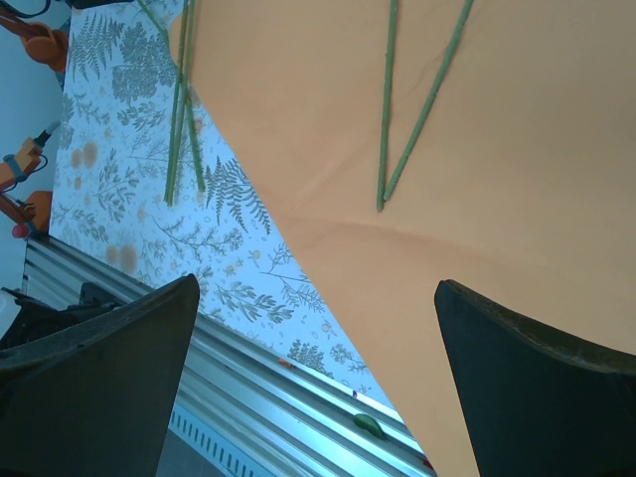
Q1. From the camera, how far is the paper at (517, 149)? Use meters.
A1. 0.277 m

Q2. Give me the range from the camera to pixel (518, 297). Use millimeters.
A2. 279 mm

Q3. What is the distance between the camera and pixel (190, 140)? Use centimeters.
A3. 46.2 cm

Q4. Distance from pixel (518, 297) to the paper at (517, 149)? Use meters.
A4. 0.106 m

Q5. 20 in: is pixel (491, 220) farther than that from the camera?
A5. no

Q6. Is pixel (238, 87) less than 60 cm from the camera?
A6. yes

